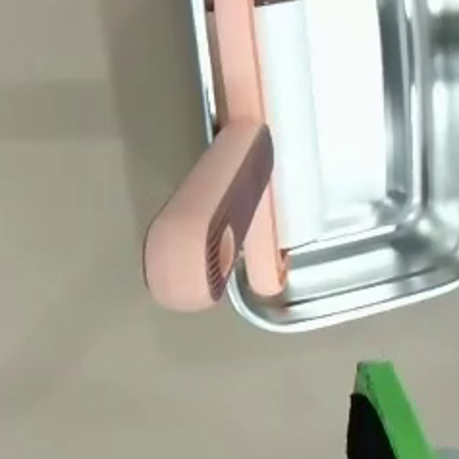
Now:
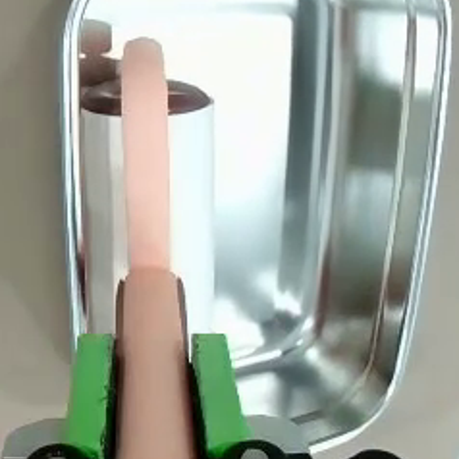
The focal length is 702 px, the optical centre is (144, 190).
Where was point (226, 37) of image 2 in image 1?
out of view
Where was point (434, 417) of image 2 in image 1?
out of view
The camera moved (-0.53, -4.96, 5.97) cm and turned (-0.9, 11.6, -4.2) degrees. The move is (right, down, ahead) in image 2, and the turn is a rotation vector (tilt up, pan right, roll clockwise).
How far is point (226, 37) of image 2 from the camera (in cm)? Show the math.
In image 1: out of view, so can't triangulate
Depth by eye: about 24.4 cm
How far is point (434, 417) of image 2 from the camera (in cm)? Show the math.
In image 1: out of view, so can't triangulate
Depth by eye: about 35.8 cm
